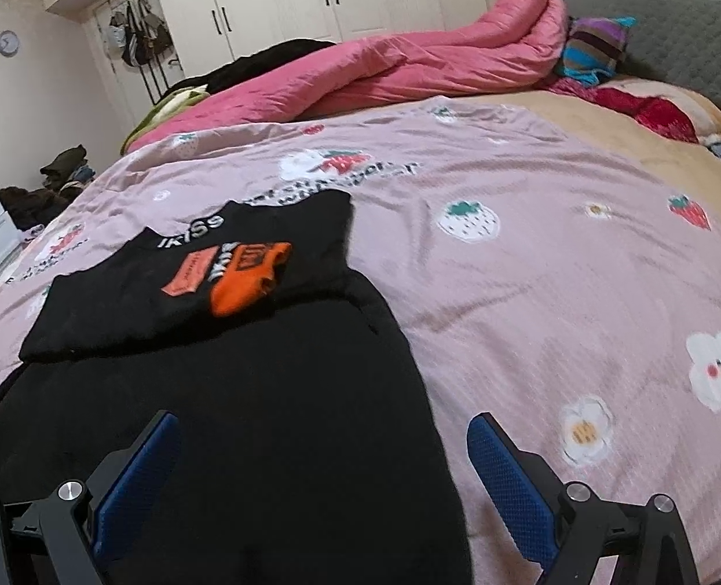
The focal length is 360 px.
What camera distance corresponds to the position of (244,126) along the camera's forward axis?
28.50 inches

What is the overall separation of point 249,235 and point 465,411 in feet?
0.945

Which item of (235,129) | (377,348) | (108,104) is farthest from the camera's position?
(108,104)

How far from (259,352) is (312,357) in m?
0.039

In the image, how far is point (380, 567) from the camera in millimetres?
107

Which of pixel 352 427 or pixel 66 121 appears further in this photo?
pixel 66 121

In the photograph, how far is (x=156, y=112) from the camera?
3.499ft

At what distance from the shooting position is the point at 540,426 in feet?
0.467

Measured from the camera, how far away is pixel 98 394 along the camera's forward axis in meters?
0.206

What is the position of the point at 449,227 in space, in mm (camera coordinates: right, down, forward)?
(84, -61, 322)

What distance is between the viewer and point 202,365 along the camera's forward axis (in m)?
0.220

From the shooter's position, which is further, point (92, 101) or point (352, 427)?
point (92, 101)

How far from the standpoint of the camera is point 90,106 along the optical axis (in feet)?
6.908

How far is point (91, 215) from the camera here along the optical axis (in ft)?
1.951

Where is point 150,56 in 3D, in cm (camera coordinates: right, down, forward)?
(-174.8, -212.9, 219.5)

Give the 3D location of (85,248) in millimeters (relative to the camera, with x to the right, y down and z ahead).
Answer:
(-454, -84, 461)

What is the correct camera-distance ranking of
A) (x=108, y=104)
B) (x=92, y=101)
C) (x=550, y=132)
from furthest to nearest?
1. (x=108, y=104)
2. (x=92, y=101)
3. (x=550, y=132)

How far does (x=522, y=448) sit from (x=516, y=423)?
14 mm

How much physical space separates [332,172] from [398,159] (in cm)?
9.4

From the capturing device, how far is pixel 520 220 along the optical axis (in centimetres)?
31.2

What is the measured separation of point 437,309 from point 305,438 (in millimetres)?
116

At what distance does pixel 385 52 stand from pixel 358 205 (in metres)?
0.798

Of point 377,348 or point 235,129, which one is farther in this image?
point 235,129
